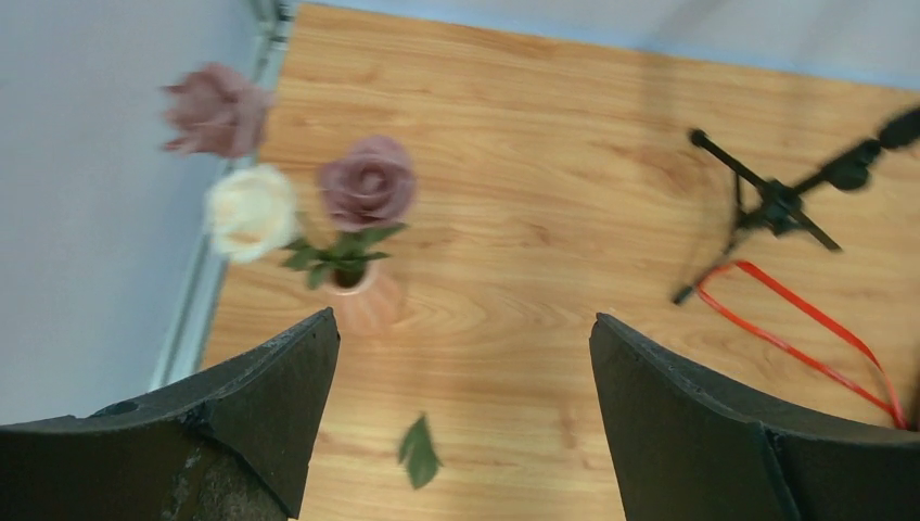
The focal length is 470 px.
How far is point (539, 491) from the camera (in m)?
0.391
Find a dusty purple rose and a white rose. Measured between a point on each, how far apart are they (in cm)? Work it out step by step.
Dusty purple rose: at (369, 179), depth ≈ 22.7 cm
White rose: at (251, 201), depth ≈ 22.0 cm
Offset in the image plane ≈ 5.6 cm
Depth offset = 22.7 - 22.0 = 0.7 cm
Distance = √(offset in the image plane² + depth offset²) = √(5.6² + 0.7²) = 5.6 cm
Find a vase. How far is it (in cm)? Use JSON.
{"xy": [366, 304], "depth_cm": 32.5}
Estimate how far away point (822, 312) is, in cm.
45.6
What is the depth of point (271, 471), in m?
0.097
